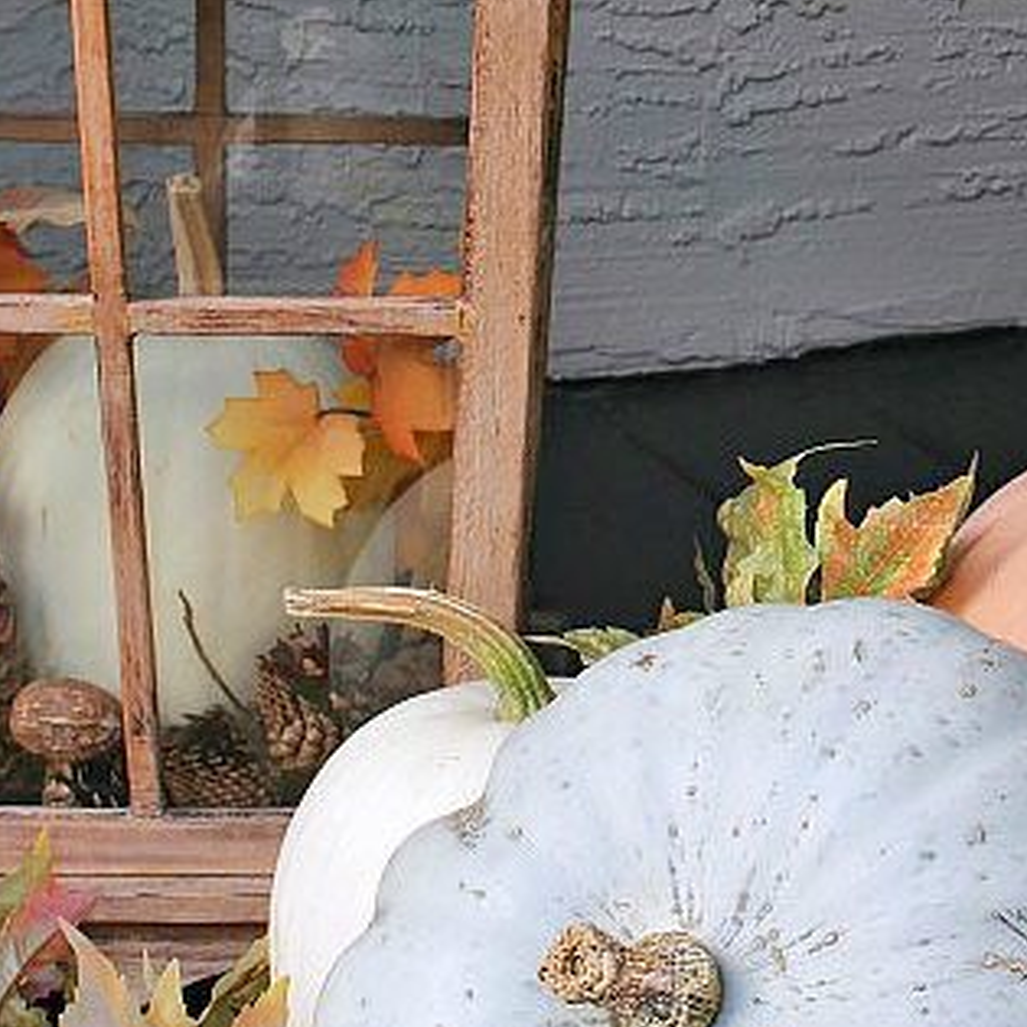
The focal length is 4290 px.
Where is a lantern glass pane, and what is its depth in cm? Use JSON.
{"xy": [298, 17], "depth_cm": 143.9}
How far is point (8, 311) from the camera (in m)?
1.422
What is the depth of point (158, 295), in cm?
142.3
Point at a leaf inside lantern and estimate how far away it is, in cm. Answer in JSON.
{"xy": [291, 448], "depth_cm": 144.2}
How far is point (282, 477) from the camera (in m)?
1.444
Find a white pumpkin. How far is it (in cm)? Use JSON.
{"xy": [174, 510], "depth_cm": 144.6}
